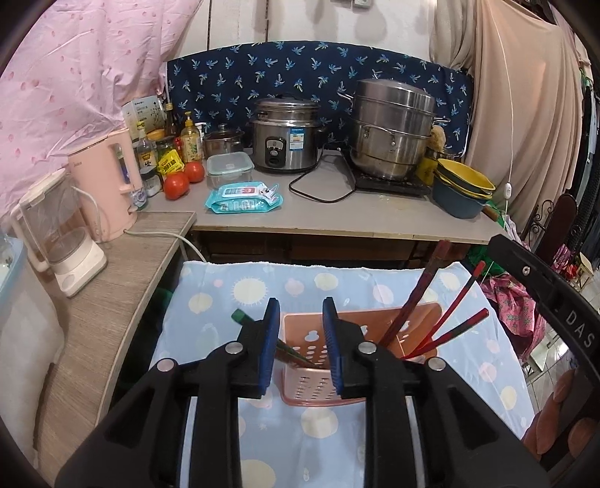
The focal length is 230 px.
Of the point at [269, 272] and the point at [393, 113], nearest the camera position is the point at [269, 272].
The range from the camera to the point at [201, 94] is 82.0 cm.
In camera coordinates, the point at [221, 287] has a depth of 40.7 cm.
